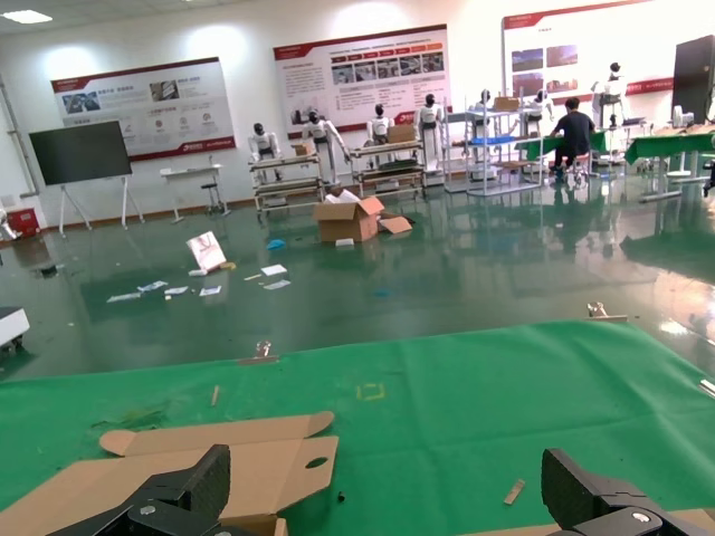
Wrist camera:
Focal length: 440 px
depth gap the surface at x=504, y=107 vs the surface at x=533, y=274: 2.80 m
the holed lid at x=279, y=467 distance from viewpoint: 0.47 m
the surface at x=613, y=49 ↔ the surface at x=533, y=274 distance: 4.76 m
